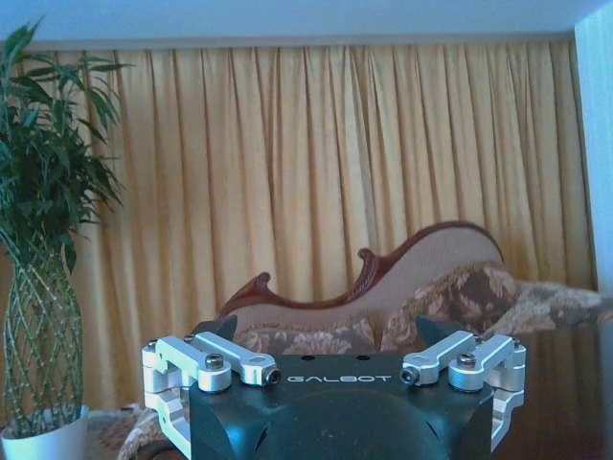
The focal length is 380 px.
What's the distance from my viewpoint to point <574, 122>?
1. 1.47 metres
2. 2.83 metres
2

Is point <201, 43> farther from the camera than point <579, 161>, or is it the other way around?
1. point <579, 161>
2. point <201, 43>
1

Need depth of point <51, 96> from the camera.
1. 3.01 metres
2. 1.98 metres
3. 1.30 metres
2

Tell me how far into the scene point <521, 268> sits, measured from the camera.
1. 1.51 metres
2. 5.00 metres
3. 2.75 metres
3

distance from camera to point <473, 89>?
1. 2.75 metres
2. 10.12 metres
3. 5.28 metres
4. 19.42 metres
1

